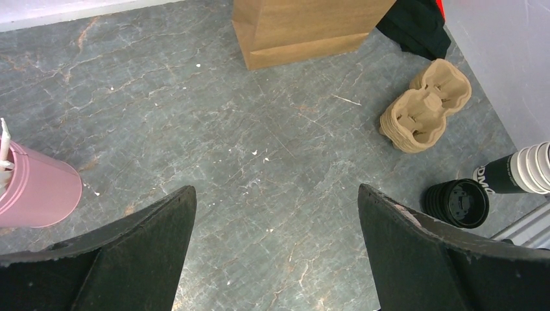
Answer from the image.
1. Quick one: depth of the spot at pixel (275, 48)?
about 20.5 inches
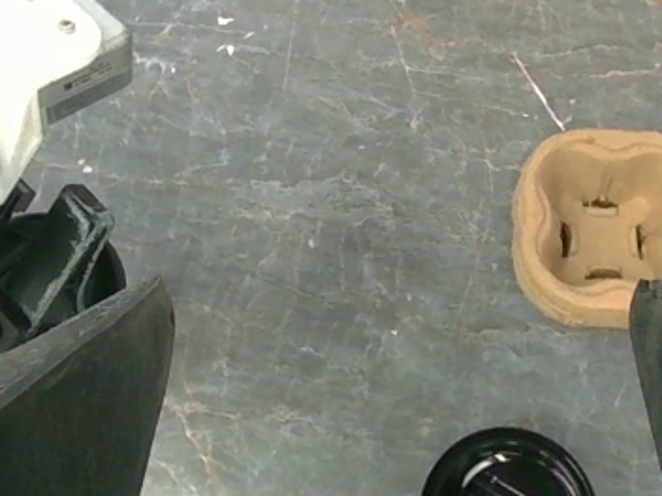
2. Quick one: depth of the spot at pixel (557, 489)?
about 16.0 inches
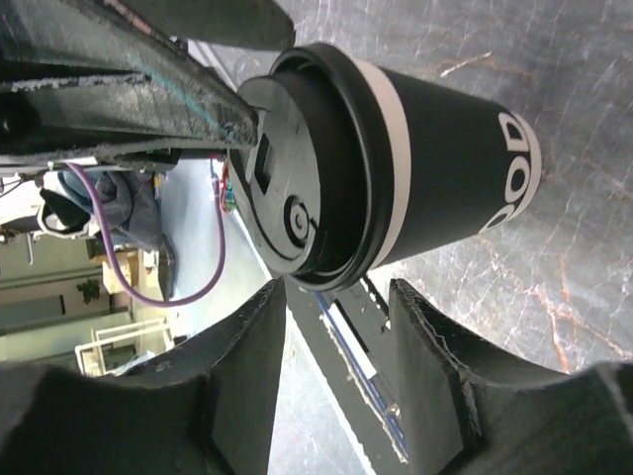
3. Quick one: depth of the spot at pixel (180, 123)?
about 5.3 inches
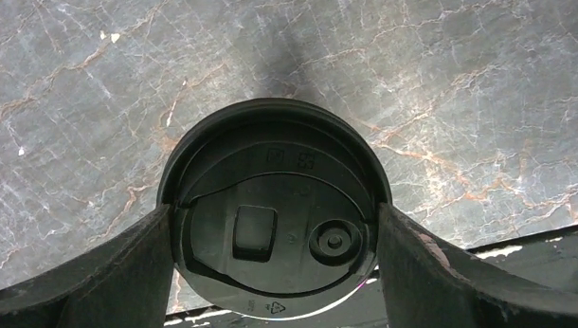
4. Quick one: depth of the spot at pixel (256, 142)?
about 5.3 inches
